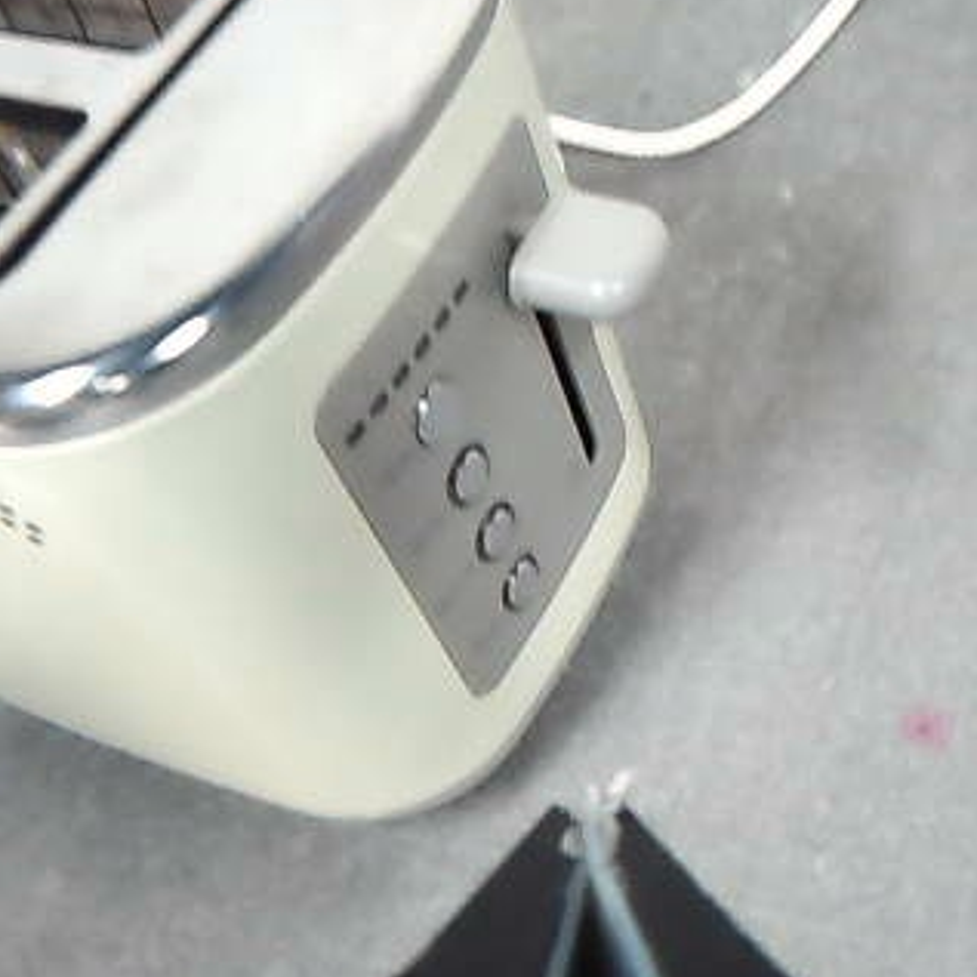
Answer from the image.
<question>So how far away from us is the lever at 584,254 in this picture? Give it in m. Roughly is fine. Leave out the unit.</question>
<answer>0.28</answer>
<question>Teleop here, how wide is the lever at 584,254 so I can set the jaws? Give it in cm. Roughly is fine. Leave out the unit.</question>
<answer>3</answer>
